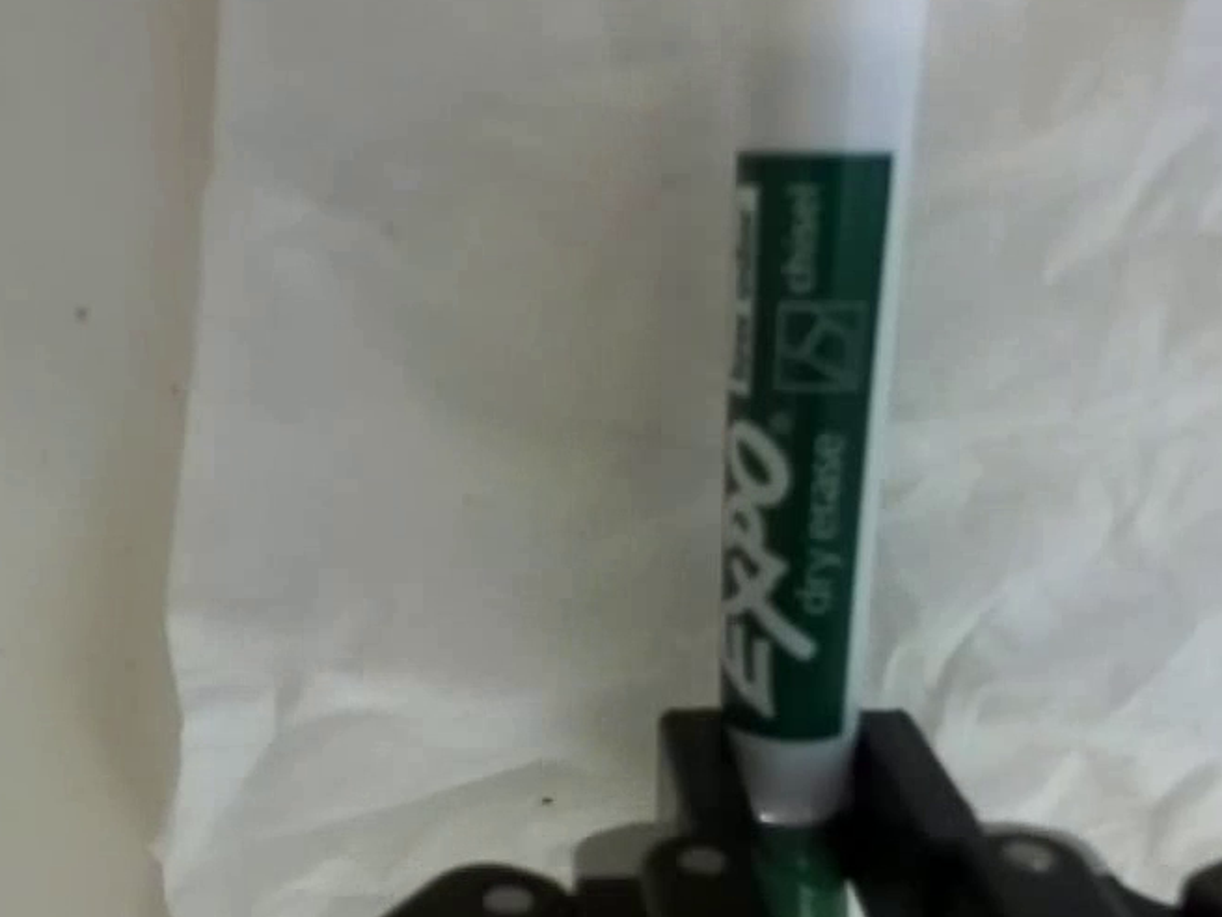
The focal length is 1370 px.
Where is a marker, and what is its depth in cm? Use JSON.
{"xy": [828, 19], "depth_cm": 12.4}
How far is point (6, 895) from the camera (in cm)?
21.1
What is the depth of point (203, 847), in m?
0.204
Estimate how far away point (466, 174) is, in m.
0.167
